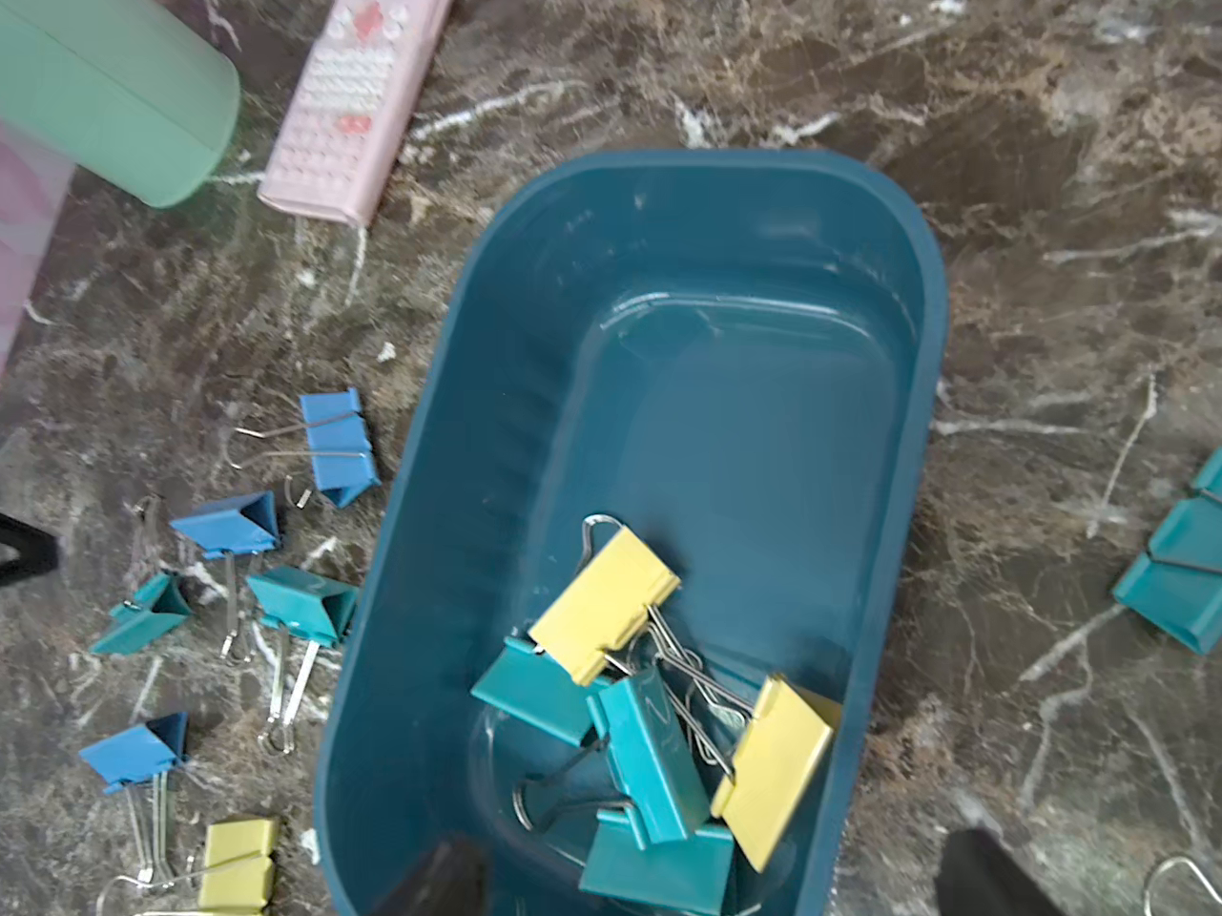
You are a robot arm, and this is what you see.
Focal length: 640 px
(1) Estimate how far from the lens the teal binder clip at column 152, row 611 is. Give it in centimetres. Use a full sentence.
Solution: The camera is separated from the teal binder clip at column 152, row 611 by 34.3 cm.
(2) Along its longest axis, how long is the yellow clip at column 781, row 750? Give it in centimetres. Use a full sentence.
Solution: The physical length of the yellow clip at column 781, row 750 comes to roughly 5.1 cm.
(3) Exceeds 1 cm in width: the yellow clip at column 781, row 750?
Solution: Yes.
